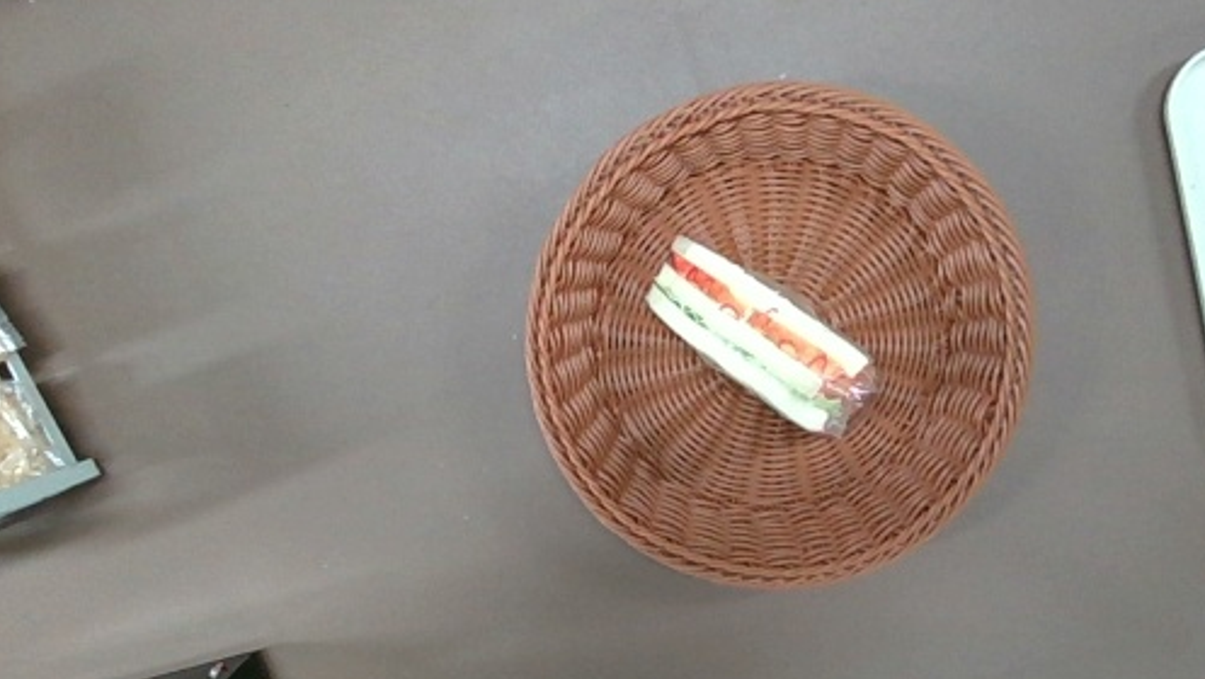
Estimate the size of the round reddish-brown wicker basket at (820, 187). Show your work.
True size ≈ 28.9 cm
Edges: (778, 83), (778, 585)
Size in the image = 585 − 83 = 502 px
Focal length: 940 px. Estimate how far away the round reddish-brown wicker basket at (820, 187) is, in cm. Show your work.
Depth = focal length × true size / size in the image = 940 × 28.9 / 502 = 54.1 cm
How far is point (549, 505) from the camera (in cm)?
62.5
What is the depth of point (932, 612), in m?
0.633
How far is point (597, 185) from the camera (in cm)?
52.4
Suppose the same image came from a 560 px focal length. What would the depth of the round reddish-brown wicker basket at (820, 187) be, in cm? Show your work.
Depth = focal length × true size / size in the image = 560 × 28.9 / 502 = 32.2 cm
